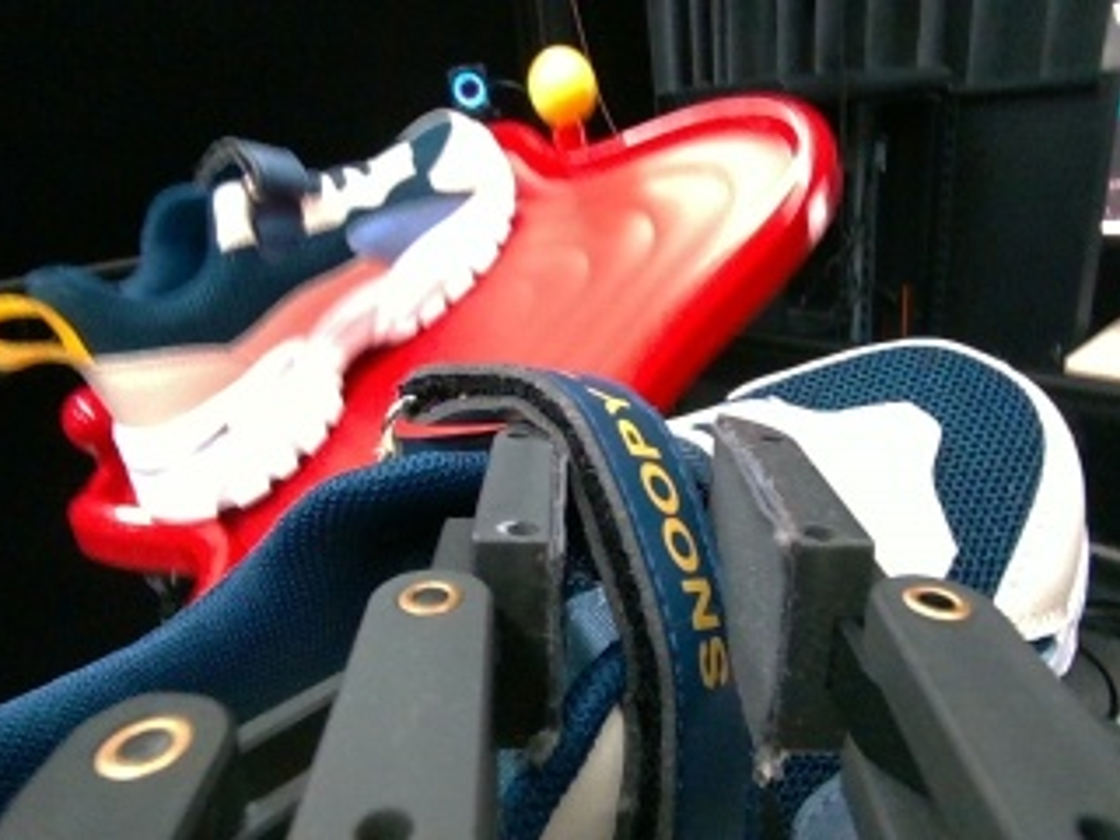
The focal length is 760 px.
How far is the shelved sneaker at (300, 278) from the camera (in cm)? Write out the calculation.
Actual size ≈ 19.9 cm
Edge pixels: (108, 407), (498, 146)
Size in pixels = √((498 - 108)² + (407 - 146)²) = 469 px
Depth = focal length × actual size / size in pixels = 760 × 19.9 / 469 = 32.2 cm
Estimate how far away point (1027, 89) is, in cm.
137.4
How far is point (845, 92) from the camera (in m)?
1.430
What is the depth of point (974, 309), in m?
1.680
